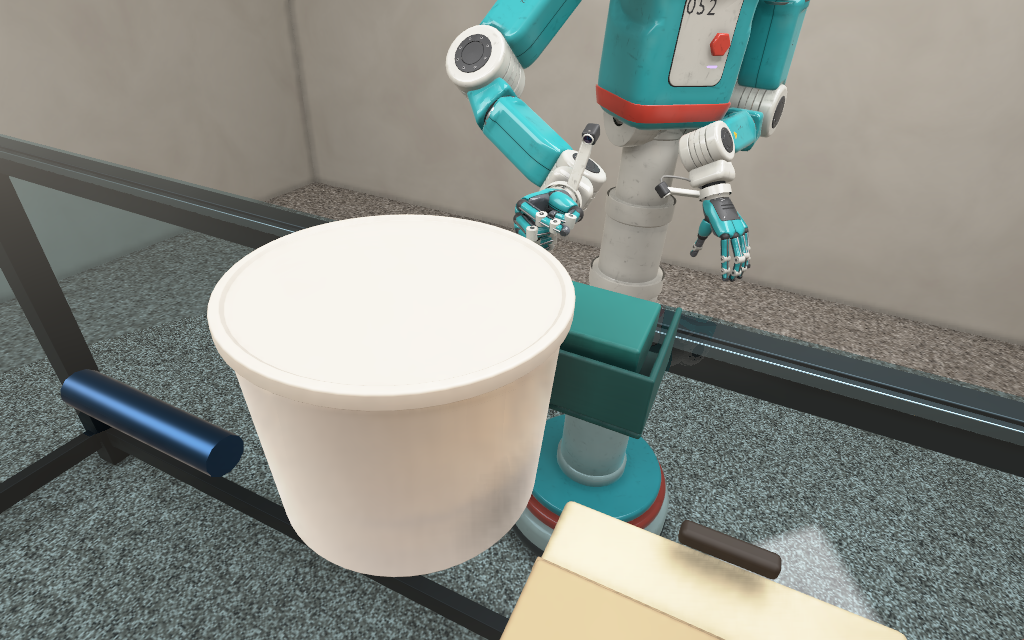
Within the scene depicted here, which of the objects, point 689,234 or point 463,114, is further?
point 463,114

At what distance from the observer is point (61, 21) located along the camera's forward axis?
6.324ft

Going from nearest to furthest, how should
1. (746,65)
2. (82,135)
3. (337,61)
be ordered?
(746,65) → (82,135) → (337,61)

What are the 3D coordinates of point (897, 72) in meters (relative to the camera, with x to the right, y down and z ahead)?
(1.373, -0.882, 1.888)

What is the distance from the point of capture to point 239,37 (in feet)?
8.45

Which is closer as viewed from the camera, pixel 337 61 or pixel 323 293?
pixel 323 293

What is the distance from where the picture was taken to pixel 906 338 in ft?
6.98

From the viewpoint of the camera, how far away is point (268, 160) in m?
2.92

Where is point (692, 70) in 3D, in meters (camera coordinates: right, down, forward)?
(0.252, -0.348, 0.739)

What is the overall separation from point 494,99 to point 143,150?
2.36 m

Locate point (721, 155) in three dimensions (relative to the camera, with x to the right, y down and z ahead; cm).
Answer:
(28.5, -22.4, 72.1)

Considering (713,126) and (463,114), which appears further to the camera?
(463,114)

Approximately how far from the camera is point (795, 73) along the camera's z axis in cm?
201.3

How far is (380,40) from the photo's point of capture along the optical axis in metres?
2.66

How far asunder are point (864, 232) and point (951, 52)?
0.67m

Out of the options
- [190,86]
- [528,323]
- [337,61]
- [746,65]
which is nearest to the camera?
[528,323]

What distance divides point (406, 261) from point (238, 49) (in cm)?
291.5

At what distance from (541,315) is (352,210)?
288.3 cm

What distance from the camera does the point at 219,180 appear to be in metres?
2.68

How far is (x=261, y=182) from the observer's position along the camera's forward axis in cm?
292.2

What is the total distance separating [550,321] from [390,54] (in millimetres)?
2832

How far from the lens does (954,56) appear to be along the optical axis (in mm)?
1806

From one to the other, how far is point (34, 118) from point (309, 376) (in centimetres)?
250.5
